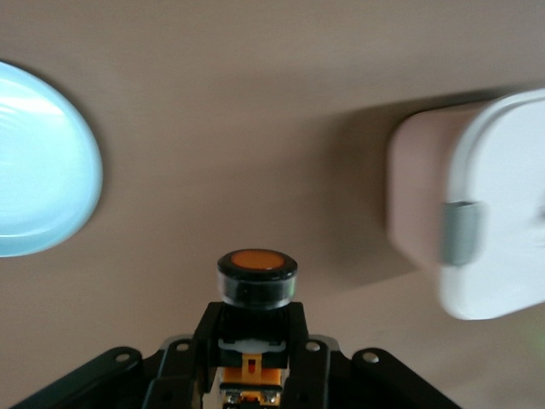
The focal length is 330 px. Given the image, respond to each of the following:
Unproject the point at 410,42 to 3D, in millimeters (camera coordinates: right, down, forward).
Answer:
(162, -199, 392)

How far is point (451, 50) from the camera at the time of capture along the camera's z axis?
41.1 cm

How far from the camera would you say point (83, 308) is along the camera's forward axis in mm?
384

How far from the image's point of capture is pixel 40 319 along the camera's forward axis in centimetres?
37.4

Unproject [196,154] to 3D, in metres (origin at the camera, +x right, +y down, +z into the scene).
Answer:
(-0.087, -0.059, 0.365)

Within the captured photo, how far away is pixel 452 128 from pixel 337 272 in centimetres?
24.3

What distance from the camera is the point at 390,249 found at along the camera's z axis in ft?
1.594

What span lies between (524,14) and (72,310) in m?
0.670

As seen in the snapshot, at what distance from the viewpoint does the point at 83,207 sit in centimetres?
33.7

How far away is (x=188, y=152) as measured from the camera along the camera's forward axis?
0.362 meters

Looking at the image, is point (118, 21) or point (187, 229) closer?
point (118, 21)

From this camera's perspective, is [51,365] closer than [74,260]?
No

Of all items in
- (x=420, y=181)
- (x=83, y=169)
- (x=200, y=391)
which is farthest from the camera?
(x=420, y=181)

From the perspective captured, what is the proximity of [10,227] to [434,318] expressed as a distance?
613 millimetres

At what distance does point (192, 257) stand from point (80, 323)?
0.497 feet

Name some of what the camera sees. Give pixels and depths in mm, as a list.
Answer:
- switch (257, 278): 129 mm

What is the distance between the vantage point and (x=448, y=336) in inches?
23.20

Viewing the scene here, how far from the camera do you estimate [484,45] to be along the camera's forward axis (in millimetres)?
422
